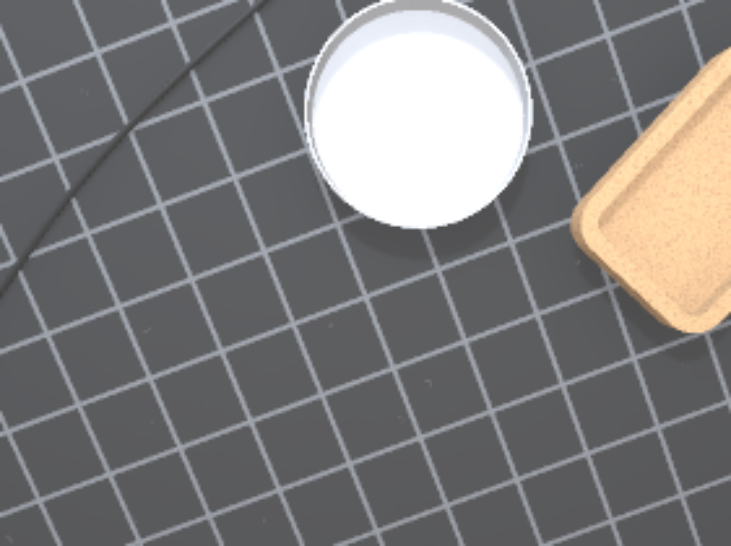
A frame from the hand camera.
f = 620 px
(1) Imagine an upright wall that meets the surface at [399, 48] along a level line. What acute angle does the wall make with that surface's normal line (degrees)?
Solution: 0
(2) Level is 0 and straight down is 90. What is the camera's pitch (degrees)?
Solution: 84
